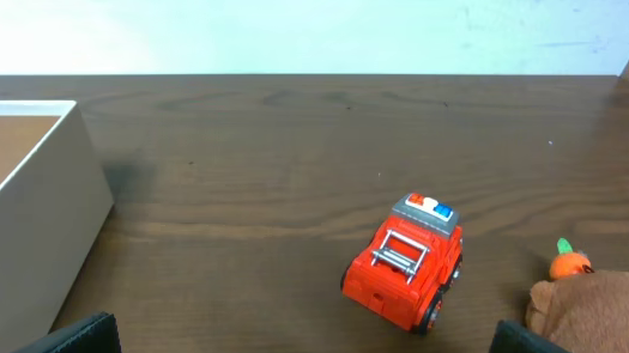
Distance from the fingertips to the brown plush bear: 182 millimeters.
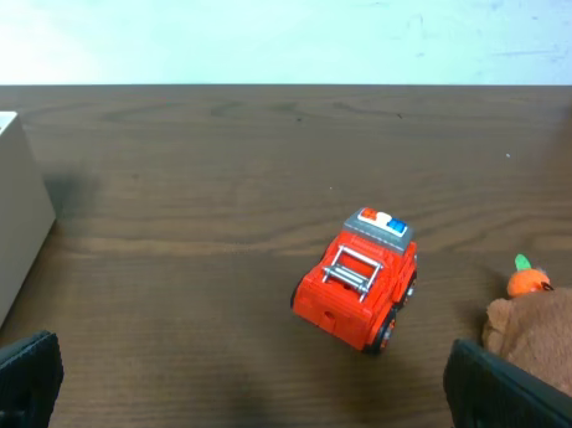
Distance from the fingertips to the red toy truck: 153 millimeters.
